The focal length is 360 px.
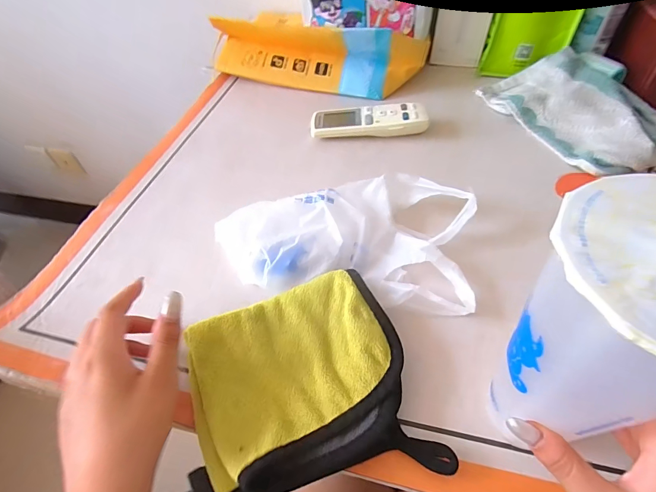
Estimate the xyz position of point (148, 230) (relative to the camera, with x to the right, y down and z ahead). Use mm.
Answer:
(-191, -16, 388)

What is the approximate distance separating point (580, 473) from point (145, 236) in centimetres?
40.1

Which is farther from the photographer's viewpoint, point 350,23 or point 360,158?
point 350,23

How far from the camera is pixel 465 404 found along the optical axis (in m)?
0.262

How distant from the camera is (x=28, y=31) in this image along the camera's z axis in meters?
1.259

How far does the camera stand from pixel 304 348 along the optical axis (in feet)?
0.921

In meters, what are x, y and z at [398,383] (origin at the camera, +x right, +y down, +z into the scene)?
(0.050, 0.098, 0.252)

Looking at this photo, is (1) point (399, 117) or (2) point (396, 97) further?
(2) point (396, 97)

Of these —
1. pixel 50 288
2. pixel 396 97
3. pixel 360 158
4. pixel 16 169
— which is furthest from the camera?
pixel 16 169

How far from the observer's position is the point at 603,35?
1.684 feet

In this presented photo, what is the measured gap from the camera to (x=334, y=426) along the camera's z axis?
0.781ft

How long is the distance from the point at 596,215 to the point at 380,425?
0.590 ft

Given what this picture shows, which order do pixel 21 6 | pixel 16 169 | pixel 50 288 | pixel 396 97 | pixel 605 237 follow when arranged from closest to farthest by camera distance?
1. pixel 605 237
2. pixel 50 288
3. pixel 396 97
4. pixel 16 169
5. pixel 21 6

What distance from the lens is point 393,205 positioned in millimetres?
384

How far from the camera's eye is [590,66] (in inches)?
19.44

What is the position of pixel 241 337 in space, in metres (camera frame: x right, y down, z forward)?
(-0.068, 0.073, 0.283)

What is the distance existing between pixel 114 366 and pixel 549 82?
1.978 ft

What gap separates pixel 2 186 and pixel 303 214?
4.211ft

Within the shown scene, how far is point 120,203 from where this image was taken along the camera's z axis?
41.5cm

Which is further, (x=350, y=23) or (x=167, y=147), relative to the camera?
(x=350, y=23)

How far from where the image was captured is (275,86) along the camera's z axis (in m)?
0.566

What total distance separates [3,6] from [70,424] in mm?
1633

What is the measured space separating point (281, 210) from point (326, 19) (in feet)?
1.195
